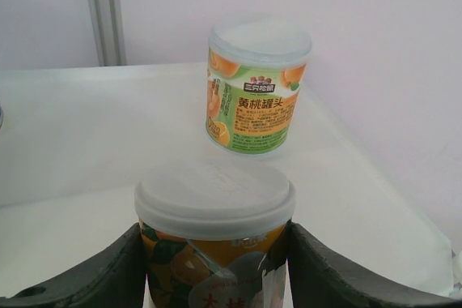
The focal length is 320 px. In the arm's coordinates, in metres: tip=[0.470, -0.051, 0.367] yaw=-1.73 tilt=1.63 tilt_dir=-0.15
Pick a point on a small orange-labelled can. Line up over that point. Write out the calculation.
Small orange-labelled can: pixel (214, 266)
Spot straight below the gripper: (219, 232)
Gap right in the picture ≈ -0.005 m
Gap up in the picture ≈ -0.035 m
Picture right, in the arm's axes = (cos(yaw), sin(yaw)) = (cos(-1.73), sin(-1.73)) = (-0.159, -0.987)
Picture up, in the arm's axes = (-sin(yaw), cos(yaw)) = (0.987, -0.159)
Move = gap right · picture right + gap up · picture up = -0.005 · (-0.159, -0.987) + (-0.035) · (0.987, -0.159) = (-0.034, 0.011) m
Goal = tip + move = (0.470, -0.051) + (-0.034, 0.011) = (0.436, -0.040) m
Length of the move = √((-0.034)² + 0.011²) = 0.036 m
Already lined up (within 0.02 m)? 0.036 ≥ 0.02, so no
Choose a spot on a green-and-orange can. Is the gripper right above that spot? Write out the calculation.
Green-and-orange can: pixel (256, 83)
Spot straight below the gripper: (219, 232)
Gap right in the picture ≈ 0.021 m
Gap up in the picture ≈ 0.114 m
Picture right, in the arm's axes = (cos(yaw), sin(yaw)) = (cos(-1.73), sin(-1.73)) = (-0.159, -0.987)
Picture up, in the arm's axes = (-sin(yaw), cos(yaw)) = (0.987, -0.159)
Move = gap right · picture right + gap up · picture up = 0.021 · (-0.159, -0.987) + 0.114 · (0.987, -0.159) = (0.109, -0.039) m
Goal = tip + move = (0.470, -0.051) + (0.109, -0.039) = (0.579, -0.090) m
Length of the move = √(0.109² + (-0.039)²) = 0.116 m
Lined up (within 0.02 m)? 0.116 ≥ 0.02, so no
